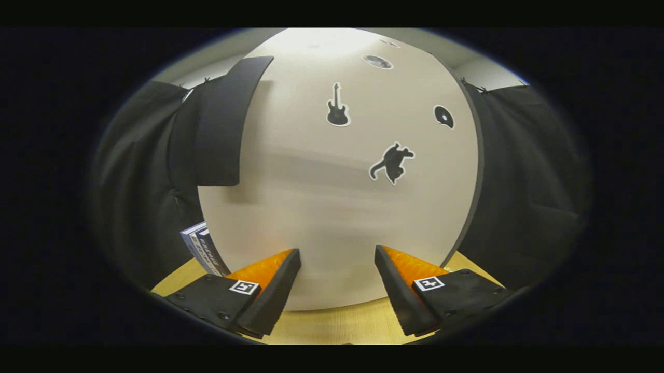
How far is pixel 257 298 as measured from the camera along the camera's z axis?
6.6cm

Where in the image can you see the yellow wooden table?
(332,323)

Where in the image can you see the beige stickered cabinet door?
(321, 207)
